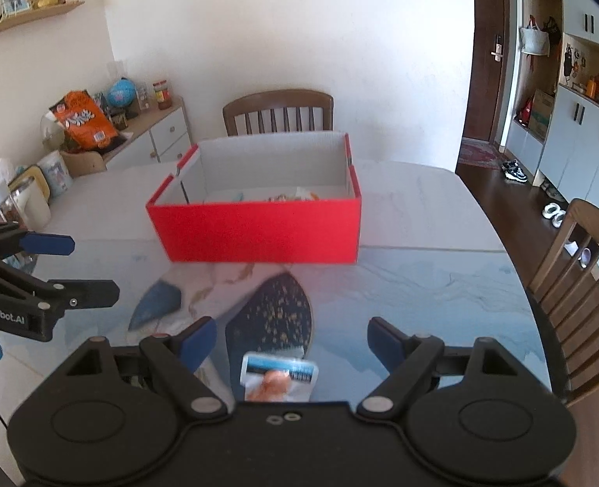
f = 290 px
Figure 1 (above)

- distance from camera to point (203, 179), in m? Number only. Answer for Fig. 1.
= 0.531
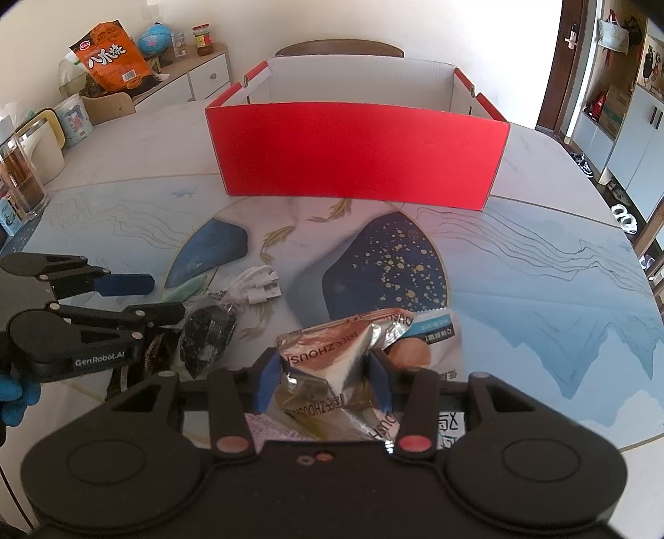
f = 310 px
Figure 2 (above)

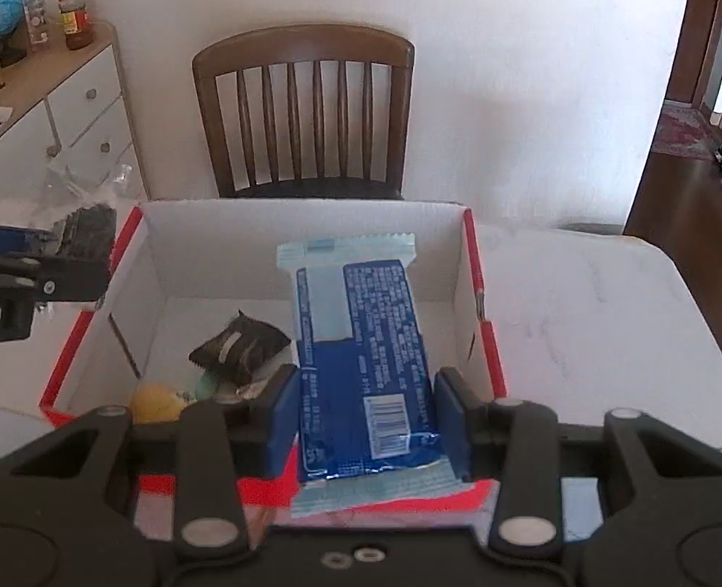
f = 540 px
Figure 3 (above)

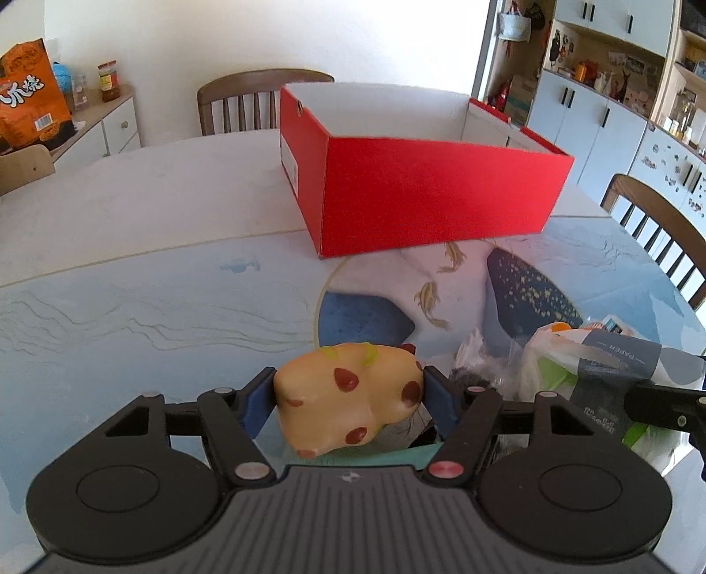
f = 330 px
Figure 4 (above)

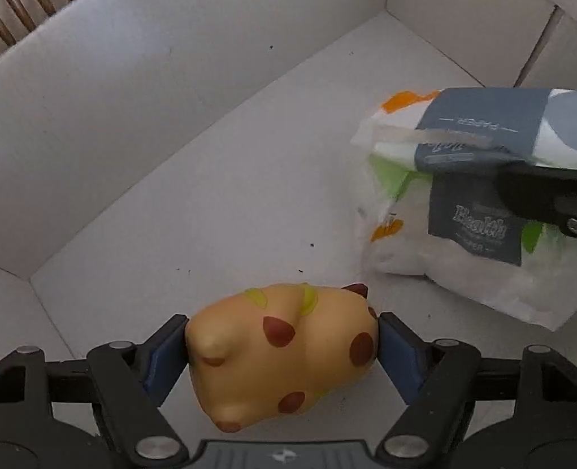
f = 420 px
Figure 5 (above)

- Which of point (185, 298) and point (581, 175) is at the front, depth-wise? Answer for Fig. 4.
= point (185, 298)
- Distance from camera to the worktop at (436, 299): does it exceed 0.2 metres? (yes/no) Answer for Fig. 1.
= Yes.
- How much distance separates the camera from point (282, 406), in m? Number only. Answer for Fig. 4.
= 0.124
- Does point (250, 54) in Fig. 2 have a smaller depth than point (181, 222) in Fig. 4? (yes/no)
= No.
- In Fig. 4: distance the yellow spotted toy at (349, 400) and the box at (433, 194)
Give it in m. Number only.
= 0.195
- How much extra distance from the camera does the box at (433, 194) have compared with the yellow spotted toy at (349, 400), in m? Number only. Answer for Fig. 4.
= 0.133
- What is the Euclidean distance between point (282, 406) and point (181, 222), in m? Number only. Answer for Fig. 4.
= 0.258
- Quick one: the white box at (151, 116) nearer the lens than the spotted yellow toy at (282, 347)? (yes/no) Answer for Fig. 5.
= No.
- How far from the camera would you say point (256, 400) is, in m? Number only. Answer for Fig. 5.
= 0.122
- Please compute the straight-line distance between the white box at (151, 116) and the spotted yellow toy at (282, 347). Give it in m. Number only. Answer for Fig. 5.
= 0.121
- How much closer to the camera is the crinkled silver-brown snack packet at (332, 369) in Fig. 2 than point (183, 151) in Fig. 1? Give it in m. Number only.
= 1.092
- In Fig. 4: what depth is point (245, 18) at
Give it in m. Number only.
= 0.735
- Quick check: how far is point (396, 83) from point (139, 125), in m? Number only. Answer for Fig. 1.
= 1.058
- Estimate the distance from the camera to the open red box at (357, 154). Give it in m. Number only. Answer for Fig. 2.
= 0.263
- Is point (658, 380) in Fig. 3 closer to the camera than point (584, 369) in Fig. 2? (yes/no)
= No.
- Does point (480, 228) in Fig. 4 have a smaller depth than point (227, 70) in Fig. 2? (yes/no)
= Yes.
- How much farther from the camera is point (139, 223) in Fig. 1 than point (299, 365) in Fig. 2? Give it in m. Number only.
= 0.366
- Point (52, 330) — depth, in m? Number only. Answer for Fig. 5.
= 0.180
